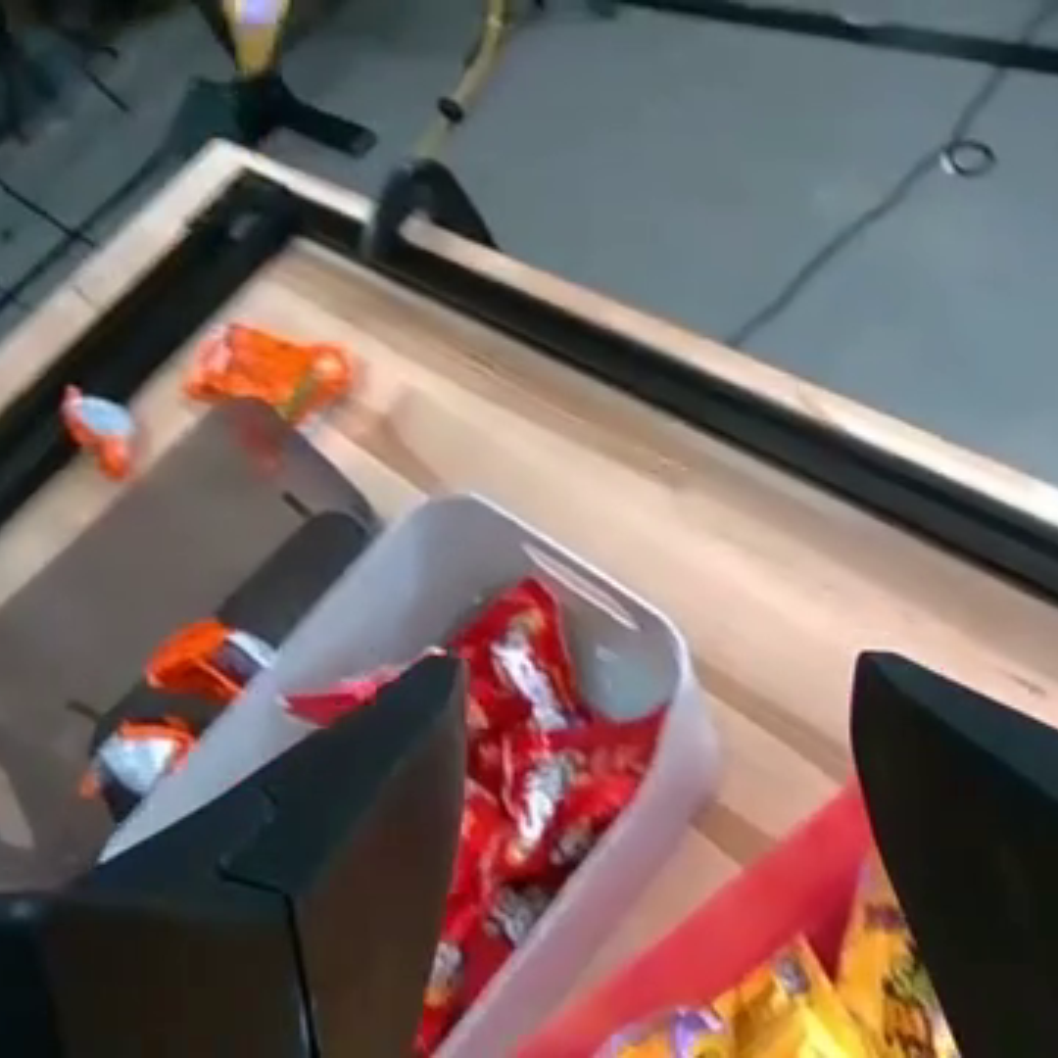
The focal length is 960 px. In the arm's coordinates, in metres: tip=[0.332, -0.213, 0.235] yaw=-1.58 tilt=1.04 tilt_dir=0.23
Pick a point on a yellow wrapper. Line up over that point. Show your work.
Yellow wrapper: pixel (889, 994)
Spot straight below the gripper: (901, 1017)
Offset right in the picture ≈ -0.003 m
Offset up in the picture ≈ 0.006 m
Picture right, in the arm's axes = (cos(yaw), sin(yaw)) = (cos(-1.58), sin(-1.58)) = (-0.009, -1.000)
Picture up, in the arm's axes = (-sin(yaw), cos(yaw)) = (1.000, -0.009)
Move = offset right * picture right + offset up * picture up = -0.003 * (-0.009, -1.000) + 0.006 * (1.000, -0.009) = (0.006, 0.003) m
Goal = tip + move = (0.332, -0.213) + (0.006, 0.003) = (0.338, -0.210) m
Length of the move = sqrt(0.006^2 + 0.003^2) = 0.007 m
Lined up before the move (within 0.02 m)? 0.007 < 0.02, so yes
